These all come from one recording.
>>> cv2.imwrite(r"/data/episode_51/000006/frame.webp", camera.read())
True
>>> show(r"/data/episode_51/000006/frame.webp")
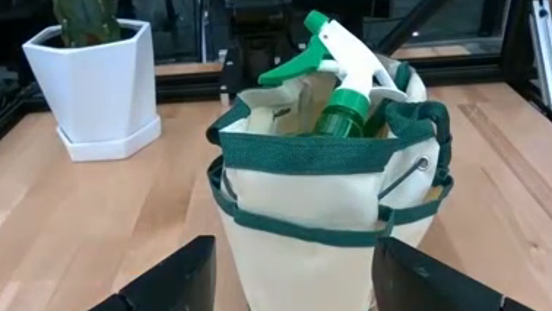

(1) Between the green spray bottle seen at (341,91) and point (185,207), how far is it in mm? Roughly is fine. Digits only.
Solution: 213
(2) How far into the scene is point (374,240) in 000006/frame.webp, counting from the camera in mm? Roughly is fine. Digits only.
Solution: 257
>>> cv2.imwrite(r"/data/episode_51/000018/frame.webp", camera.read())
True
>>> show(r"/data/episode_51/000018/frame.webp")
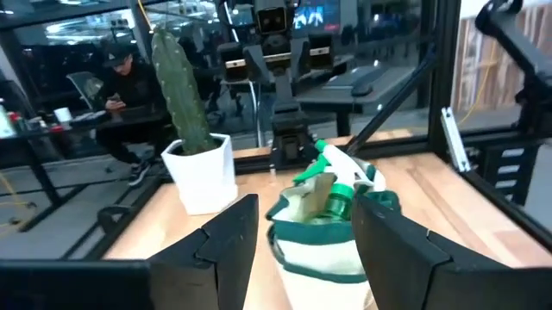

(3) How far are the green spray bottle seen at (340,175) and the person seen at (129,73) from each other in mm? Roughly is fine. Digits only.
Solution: 2635
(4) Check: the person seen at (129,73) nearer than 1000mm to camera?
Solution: no
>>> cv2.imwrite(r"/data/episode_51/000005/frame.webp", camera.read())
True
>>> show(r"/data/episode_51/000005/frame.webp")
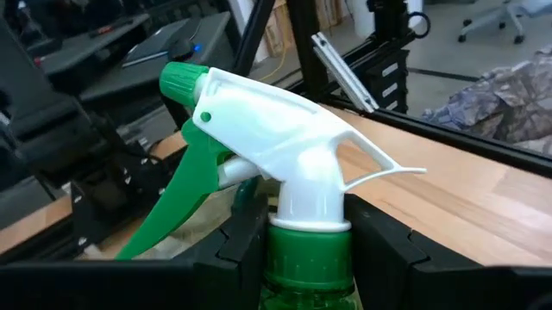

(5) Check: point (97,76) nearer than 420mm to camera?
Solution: no
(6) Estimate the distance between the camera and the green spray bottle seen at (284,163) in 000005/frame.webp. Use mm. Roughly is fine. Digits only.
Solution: 100
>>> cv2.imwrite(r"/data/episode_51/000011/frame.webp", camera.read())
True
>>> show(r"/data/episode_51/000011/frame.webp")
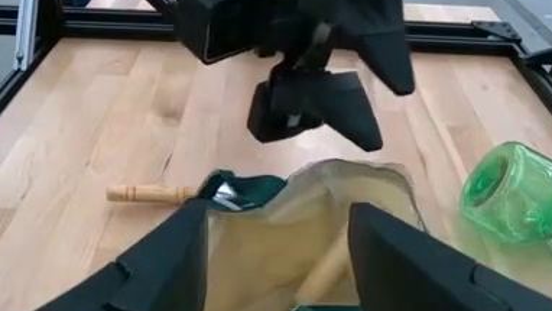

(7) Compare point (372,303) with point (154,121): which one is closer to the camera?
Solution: point (372,303)
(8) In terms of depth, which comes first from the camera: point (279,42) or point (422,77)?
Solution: point (279,42)
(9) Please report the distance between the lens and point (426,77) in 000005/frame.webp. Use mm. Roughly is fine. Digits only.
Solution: 2056
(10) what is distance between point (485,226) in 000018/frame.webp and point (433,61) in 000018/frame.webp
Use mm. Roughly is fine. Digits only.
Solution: 358
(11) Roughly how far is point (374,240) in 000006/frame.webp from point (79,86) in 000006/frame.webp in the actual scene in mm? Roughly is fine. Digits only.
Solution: 387
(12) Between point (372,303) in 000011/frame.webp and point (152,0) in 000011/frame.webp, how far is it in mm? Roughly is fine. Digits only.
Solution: 677
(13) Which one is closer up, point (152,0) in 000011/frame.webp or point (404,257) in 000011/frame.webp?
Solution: point (404,257) in 000011/frame.webp
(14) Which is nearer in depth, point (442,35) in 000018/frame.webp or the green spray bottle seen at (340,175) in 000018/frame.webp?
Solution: green spray bottle seen at (340,175) in 000018/frame.webp
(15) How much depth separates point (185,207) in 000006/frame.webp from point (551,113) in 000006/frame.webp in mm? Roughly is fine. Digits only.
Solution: 137
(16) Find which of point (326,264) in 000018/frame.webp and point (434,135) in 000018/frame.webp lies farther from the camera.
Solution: point (434,135) in 000018/frame.webp
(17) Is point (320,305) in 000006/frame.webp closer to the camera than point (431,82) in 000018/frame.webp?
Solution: yes
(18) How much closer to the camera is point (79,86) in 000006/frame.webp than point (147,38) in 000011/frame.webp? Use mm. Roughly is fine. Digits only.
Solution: 212
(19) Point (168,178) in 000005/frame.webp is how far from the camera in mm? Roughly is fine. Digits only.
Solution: 396
